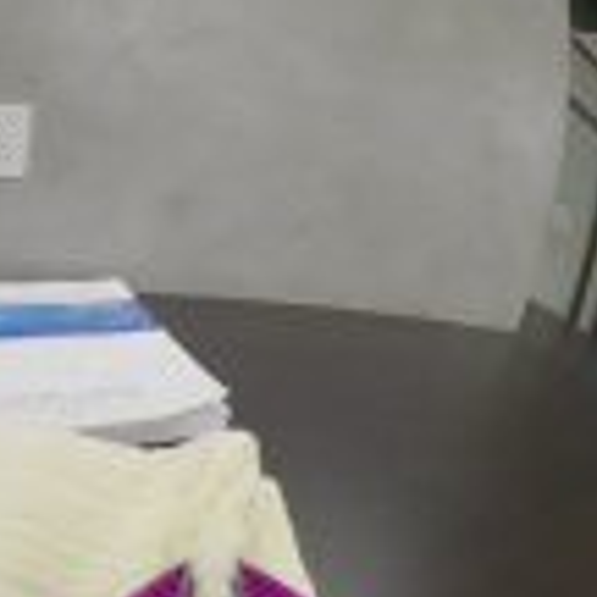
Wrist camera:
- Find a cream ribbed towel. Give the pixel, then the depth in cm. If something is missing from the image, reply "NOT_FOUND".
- [91, 550], 17.1 cm
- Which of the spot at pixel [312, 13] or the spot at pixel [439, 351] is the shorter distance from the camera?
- the spot at pixel [312, 13]
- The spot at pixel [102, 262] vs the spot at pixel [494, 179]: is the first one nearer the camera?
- yes
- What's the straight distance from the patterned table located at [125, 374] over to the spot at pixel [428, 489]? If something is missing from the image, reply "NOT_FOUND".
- NOT_FOUND
